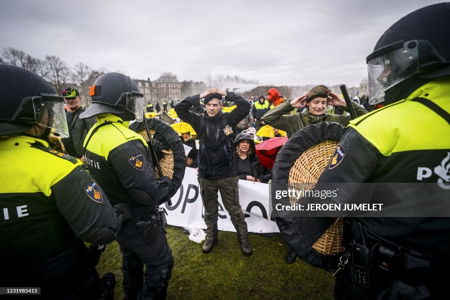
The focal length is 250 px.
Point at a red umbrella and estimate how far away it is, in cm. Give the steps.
Pixel: (269, 150)
Edge pixels: (260, 162), (282, 137)
Size in the image = √((282 - 260)² + (162 - 137)²) = 33 px
True size ≈ 38.9 cm
Distance = focal length · true size / size in the image = 250 · 38.9 / 33 = 294.7 cm
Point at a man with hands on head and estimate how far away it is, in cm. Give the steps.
Pixel: (218, 160)
Edge pixels: (210, 90), (245, 254)
Size in the image = √((245 - 210)² + (254 - 90)²) = 168 px
True size ≈ 169.4 cm
Distance = focal length · true size / size in the image = 250 · 169.4 / 168 = 252.1 cm
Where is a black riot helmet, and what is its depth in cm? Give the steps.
Pixel: (115, 97)
Edge pixels: (89, 94), (143, 101)
Size in the image = √((143 - 89)² + (101 - 94)²) = 54 px
True size ≈ 36.7 cm
Distance = focal length · true size / size in the image = 250 · 36.7 / 54 = 169.9 cm
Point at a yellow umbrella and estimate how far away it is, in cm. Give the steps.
Pixel: (268, 131)
Edge pixels: (256, 132), (285, 132)
Size in the image = 285 - 256 = 29 px
True size ≈ 47.9 cm
Distance = focal length · true size / size in the image = 250 · 47.9 / 29 = 412.9 cm
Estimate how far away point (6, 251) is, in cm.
112.1
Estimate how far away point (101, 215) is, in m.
1.27
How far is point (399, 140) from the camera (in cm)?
100.6
